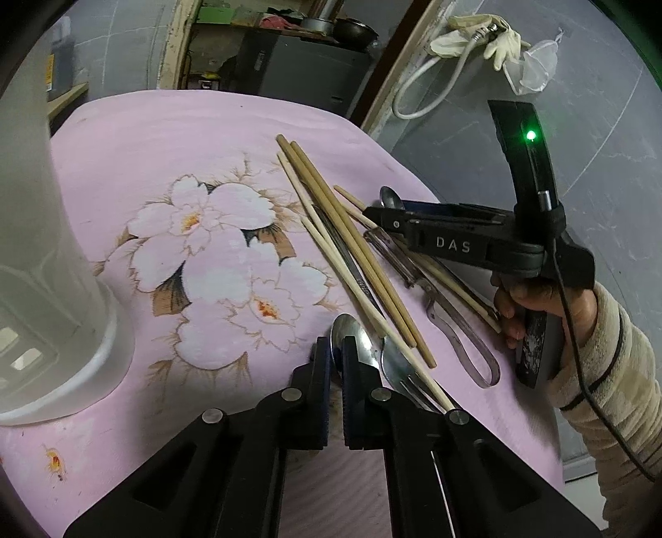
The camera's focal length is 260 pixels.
1. How far is the point at (458, 214) beyond the steel spoon at pixel (350, 325) as seen from the camera?
A. 73 mm B. 108 mm
A
2. Estimate depth: the point at (304, 75).
A. 2162 mm B. 818 mm C. 3517 mm D. 1330 mm
B
3. Which sits in front relative to the camera, the point at (460, 161) or the point at (166, 290)?
A. the point at (166, 290) B. the point at (460, 161)
A
4. How far away from the viewer does the point at (272, 87) sit?
A. 2996 mm B. 1553 mm C. 805 mm
C
